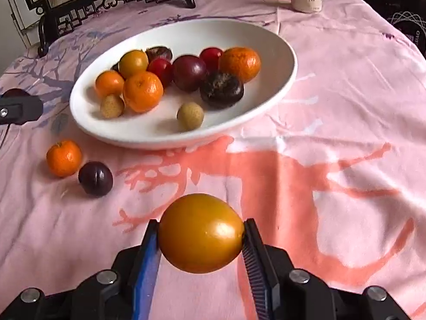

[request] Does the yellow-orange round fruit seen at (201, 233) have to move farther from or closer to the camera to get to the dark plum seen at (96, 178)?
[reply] Farther.
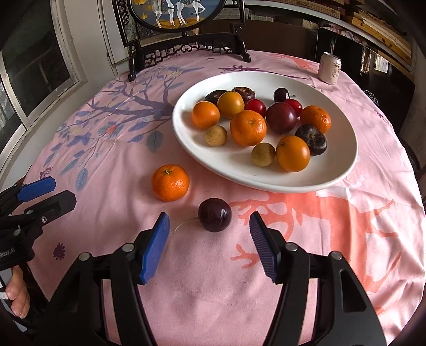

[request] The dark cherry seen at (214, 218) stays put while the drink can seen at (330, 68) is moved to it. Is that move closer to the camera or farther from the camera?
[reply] Closer.
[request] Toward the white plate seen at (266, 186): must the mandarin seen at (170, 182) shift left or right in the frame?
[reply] Right.
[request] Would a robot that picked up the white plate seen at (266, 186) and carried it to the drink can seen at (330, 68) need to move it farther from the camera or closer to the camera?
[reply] Farther.
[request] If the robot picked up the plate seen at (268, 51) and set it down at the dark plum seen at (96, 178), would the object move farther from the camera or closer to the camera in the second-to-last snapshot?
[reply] Closer.
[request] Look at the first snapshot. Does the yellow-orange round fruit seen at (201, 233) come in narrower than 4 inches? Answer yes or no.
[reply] Yes.
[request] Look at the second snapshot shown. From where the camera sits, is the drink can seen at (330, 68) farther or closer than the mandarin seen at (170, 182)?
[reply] Farther.
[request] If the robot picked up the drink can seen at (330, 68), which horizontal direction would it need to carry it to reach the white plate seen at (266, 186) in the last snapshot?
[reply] Left.
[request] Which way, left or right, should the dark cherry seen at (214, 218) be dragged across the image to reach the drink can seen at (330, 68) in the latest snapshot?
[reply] Right.
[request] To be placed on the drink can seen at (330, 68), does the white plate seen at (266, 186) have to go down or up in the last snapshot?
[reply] Up.
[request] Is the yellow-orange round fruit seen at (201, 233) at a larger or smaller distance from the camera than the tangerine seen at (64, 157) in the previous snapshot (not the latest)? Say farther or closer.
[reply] Closer.
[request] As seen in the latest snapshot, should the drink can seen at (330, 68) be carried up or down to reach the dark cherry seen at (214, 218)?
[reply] Down.
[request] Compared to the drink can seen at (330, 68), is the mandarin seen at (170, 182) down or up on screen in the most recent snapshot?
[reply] Down.
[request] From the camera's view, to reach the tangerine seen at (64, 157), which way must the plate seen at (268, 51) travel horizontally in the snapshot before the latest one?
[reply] Left.
